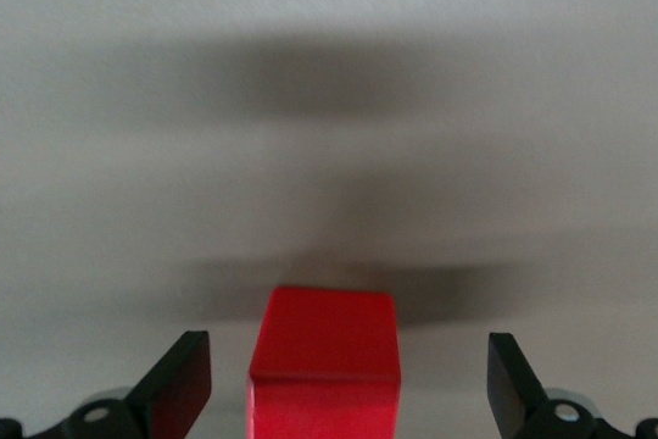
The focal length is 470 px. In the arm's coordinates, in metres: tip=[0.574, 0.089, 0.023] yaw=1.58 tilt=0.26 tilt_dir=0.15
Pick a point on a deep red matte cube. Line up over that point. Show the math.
Deep red matte cube: at (325, 373)
Spot straight below the gripper: (350, 343)
Offset right in the image: about -0.008 m
Offset up in the image: about -0.001 m
Image right, in the arm's axes = (cos(yaw), sin(yaw)) = (cos(1.58), sin(1.58)) = (-0.009, 1.000)
Image up, in the arm's axes = (-sin(yaw), cos(yaw)) = (-1.000, -0.009)
Move = offset right * image right + offset up * image up = -0.008 * (-0.009, 1.000) + (-0.001) * (-1.000, -0.009) = (0.001, -0.008) m
Goal = tip + move = (0.574, 0.089) + (0.001, -0.008) = (0.575, 0.081) m
Length of the move = sqrt(0.001^2 + (-0.008)^2) = 0.008 m
Lined up already (within 0.02 m)? 0.008 < 0.02, so yes
